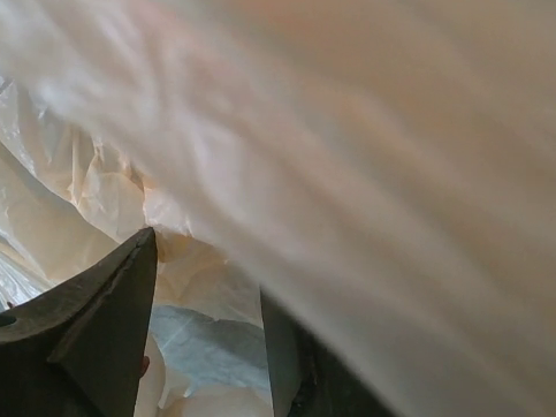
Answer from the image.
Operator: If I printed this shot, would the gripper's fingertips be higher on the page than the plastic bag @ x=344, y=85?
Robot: no
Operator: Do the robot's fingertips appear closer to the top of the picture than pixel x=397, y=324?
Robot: yes
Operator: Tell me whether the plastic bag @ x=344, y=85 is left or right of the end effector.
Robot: right
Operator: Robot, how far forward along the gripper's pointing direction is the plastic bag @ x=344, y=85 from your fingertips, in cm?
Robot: 6.4 cm
